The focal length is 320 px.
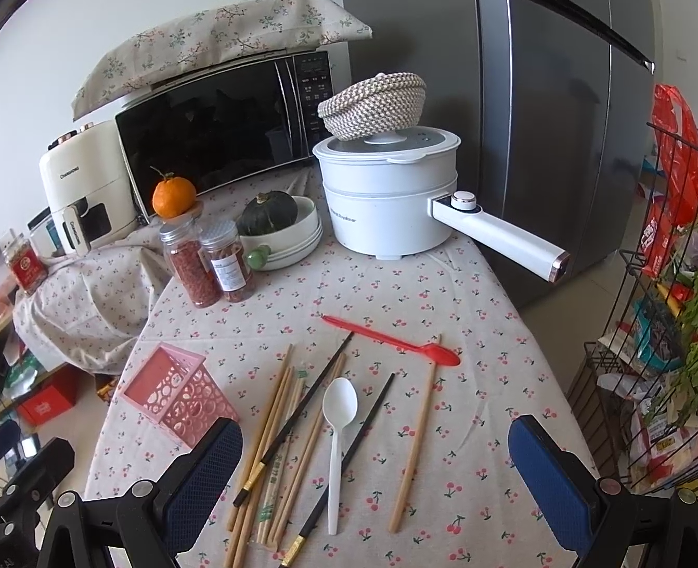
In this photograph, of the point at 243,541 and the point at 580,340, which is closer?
the point at 243,541

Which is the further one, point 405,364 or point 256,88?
point 256,88

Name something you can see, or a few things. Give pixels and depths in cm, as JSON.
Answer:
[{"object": "beige-and-white woven bowl", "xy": [371, 105], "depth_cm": 40.7}, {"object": "red spoon", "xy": [401, 344], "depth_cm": 37.3}, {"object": "white pot", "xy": [390, 206], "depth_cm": 44.9}, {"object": "white spoon", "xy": [338, 420], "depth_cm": 30.1}]

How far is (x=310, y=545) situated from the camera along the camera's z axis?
0.202 meters

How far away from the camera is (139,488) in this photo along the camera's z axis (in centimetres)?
6.0

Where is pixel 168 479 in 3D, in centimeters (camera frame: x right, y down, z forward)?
(-5.1, 5.0, 6.5)

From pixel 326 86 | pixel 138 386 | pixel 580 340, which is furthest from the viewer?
pixel 580 340

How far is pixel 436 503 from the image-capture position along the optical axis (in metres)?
0.218

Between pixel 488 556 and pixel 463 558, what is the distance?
0.070 ft

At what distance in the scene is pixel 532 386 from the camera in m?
0.291

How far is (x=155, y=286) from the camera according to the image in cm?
63.0

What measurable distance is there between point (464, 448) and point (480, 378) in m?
0.088

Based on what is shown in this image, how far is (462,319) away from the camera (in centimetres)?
39.4

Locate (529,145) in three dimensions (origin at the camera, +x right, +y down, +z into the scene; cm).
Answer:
(31.9, -26.7, 48.4)

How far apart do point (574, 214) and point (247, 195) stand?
2.615 ft

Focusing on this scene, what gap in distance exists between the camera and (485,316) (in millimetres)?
391

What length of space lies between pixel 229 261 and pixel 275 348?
0.149 m

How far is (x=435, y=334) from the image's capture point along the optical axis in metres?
0.380
